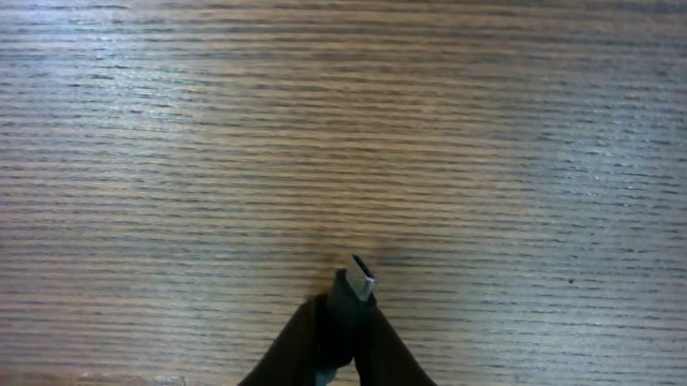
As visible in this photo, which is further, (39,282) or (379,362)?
(39,282)

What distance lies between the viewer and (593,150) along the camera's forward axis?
0.081 meters

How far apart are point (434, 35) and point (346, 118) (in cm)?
2.6

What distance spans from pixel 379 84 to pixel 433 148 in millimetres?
20

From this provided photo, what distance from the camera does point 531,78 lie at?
7.7 centimetres

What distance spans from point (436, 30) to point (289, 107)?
0.119ft

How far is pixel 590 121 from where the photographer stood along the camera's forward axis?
79 mm

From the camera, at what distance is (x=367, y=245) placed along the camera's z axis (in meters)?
0.090

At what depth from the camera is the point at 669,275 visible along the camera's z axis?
0.091 m

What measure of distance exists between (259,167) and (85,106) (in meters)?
0.043

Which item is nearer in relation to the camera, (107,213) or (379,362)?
(379,362)

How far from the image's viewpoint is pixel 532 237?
0.289ft

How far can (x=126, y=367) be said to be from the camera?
10.3 cm

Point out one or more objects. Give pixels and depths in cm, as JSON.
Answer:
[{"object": "charger", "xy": [360, 283], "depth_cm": 8.6}]

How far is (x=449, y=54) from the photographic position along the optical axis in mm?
76

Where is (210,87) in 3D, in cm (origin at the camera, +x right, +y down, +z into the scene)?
(-2.9, -2.4, 7.9)

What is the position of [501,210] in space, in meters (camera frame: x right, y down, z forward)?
(0.040, 0.005, 0.086)
